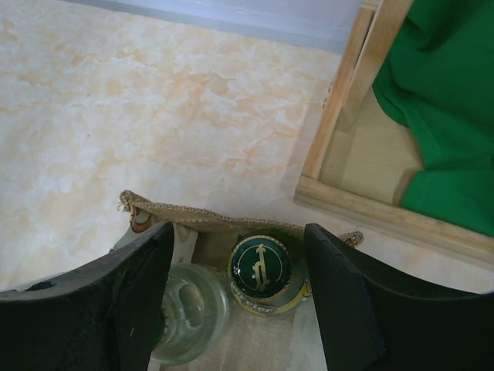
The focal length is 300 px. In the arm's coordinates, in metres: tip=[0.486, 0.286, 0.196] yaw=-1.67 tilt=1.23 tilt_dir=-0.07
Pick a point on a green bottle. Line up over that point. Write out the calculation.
Green bottle: at (266, 270)
Spot straight below the gripper: (256, 265)
Error right in the image: about 0.013 m
Error up in the image: about -0.020 m
Image right, in the arm's axes = (cos(yaw), sin(yaw)) = (cos(-1.67), sin(-1.67)) = (-0.099, -0.995)
Image up, in the arm's axes = (-sin(yaw), cos(yaw)) = (0.995, -0.099)
Move = error right * image right + error up * image up = 0.013 * (-0.099, -0.995) + (-0.020) * (0.995, -0.099) = (-0.021, -0.011) m
New position = tip + move = (0.486, 0.286) + (-0.021, -0.011) = (0.465, 0.275) m
Length of the move = sqrt((-0.021)^2 + (-0.011)^2) = 0.024 m
Lined up before the move (within 0.02 m)? 0.024 >= 0.02, so no
